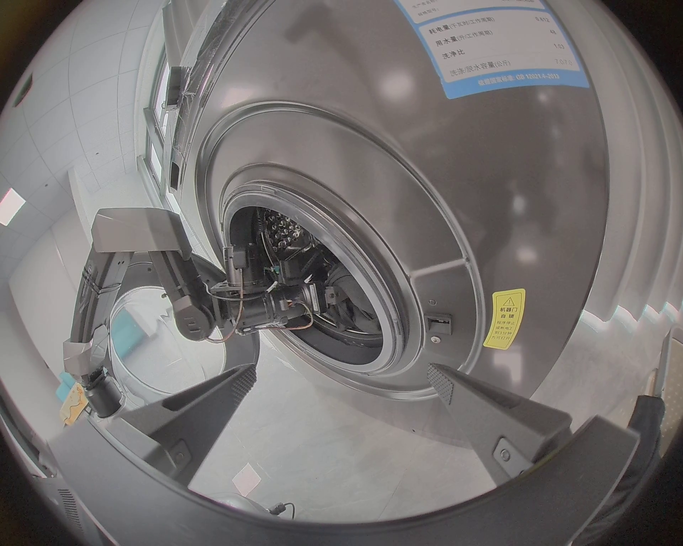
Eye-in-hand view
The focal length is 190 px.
Question: Need the farther of pixel (363,205) and pixel (264,190) from the camera.
Answer: pixel (264,190)

Question: please estimate depth for pixel (493,280)
(in mm) Just the number.
Answer: 84

Question: Distance between pixel (264,190) and pixel (493,280) please
(in mm) Just the number.
Answer: 183

Question: Range to pixel (265,302)? (in mm) Just the number.
Answer: 247

Question: From the camera's viewpoint, is pixel (313,157) closer in than pixel (508,289)? Return a boolean.
Answer: False

